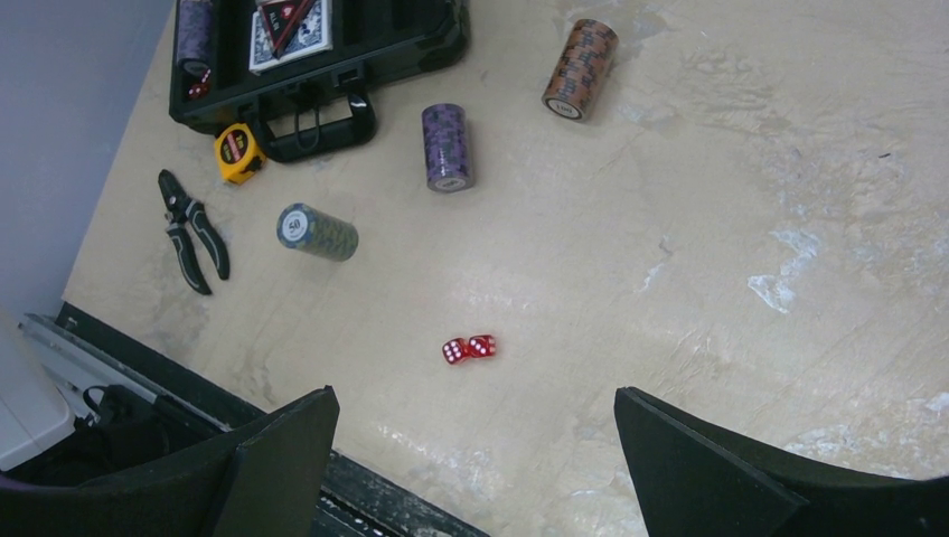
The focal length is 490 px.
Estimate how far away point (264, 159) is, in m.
0.52
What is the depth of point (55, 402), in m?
0.36
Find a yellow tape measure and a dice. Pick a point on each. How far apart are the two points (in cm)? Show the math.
Yellow tape measure: pixel (242, 159), depth ≈ 50.9 cm
Dice: pixel (482, 349), depth ≈ 38.9 cm
Offset in the image plane ≈ 31.2 cm
Depth offset = 50.9 - 38.9 = 12.0 cm
Distance = √(offset in the image plane² + depth offset²) = √(31.2² + 12.0²) = 33.4 cm
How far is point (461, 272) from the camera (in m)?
0.42
